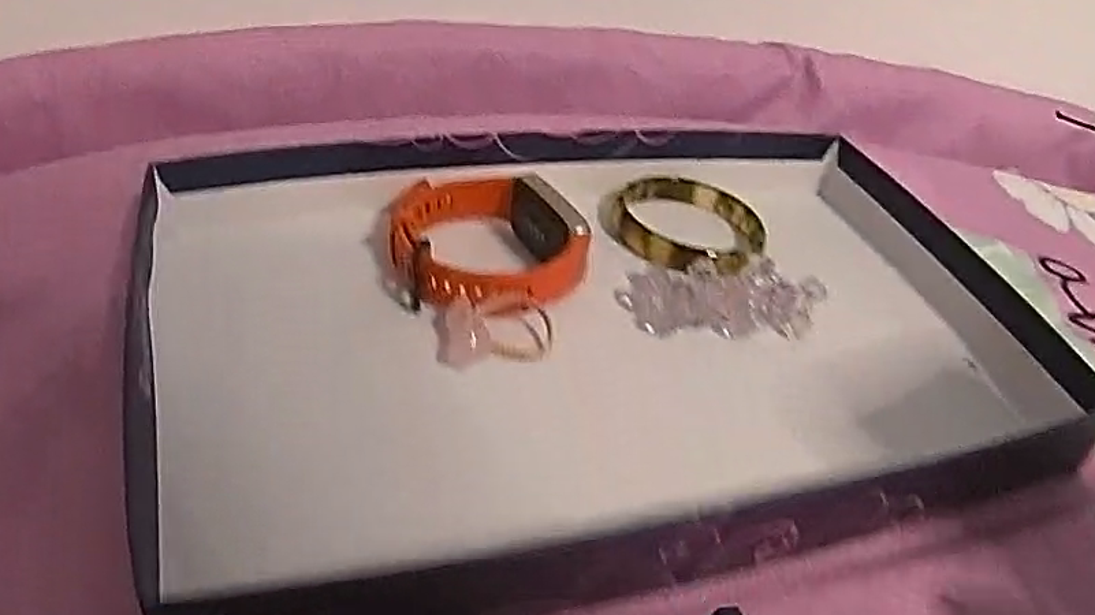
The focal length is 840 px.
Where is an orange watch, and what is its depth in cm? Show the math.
Position in the image: (551, 231)
Endpoints: (387, 245), (589, 238)
Apparent size = sqrt((589 - 387)^2 + (245 - 238)^2) = 202 px
Physical size ≈ 6.5 cm
Distance from the camera = focal length * physical size / apparent size = 840 * 6.5 / 202 = 27.0 cm
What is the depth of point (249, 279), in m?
0.269
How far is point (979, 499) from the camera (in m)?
0.221
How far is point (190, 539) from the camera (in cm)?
19.1
